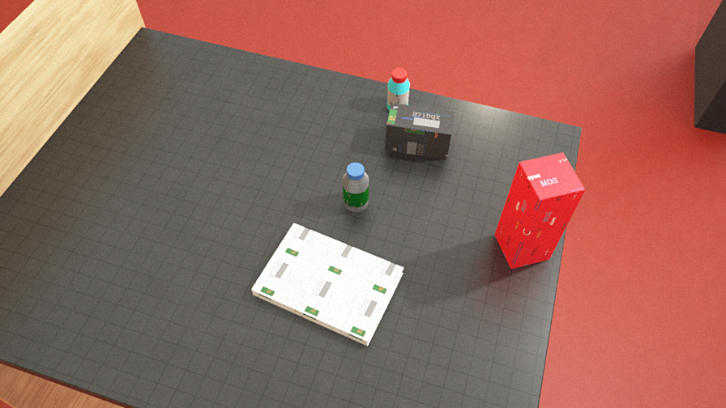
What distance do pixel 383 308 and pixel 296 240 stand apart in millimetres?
195

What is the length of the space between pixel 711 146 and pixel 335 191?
195.4cm

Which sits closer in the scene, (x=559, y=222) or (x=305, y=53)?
(x=559, y=222)

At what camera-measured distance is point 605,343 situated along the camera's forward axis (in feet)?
6.340

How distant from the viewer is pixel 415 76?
8.672 ft

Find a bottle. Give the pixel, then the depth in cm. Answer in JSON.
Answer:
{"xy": [398, 87], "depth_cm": 118.6}

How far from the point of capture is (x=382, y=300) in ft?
3.196

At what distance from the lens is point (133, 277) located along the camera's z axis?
3.345 ft

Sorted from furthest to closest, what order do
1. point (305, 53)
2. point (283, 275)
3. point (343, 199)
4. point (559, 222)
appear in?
point (305, 53), point (343, 199), point (283, 275), point (559, 222)

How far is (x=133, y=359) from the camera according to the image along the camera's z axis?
937 mm

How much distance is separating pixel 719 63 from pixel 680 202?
60.2 centimetres

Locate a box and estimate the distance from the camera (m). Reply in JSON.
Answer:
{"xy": [419, 130], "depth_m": 1.118}

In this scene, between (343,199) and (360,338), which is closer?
(360,338)

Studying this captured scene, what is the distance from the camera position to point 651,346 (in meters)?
1.928

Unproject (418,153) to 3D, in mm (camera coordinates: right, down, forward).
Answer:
(108, -99, 1170)

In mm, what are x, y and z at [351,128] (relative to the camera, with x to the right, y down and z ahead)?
(-24, -154, 1217)

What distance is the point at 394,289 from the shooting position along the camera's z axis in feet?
3.302

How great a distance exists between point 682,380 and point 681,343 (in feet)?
0.415

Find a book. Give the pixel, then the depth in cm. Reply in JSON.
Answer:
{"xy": [329, 283], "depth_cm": 99.2}

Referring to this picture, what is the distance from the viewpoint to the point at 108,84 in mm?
1287
